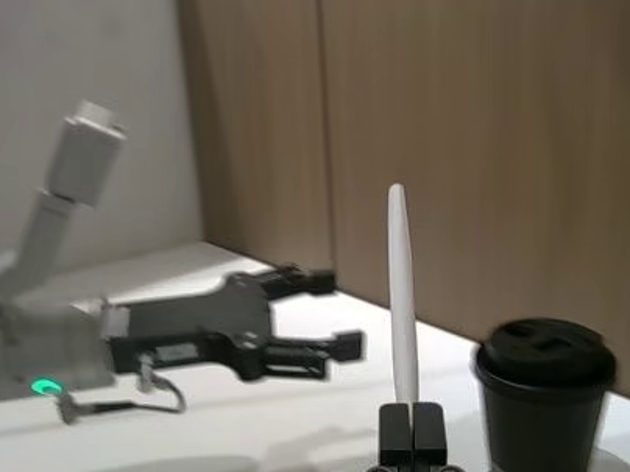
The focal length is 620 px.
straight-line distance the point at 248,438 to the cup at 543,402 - 21.4cm.
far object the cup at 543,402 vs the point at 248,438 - The point at 248,438.
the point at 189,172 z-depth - 103.9cm.
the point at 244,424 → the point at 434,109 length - 32.4cm.
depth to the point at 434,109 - 56.7cm.
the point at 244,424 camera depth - 46.0cm.
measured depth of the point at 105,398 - 51.2cm.
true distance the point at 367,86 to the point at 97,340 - 38.9cm.
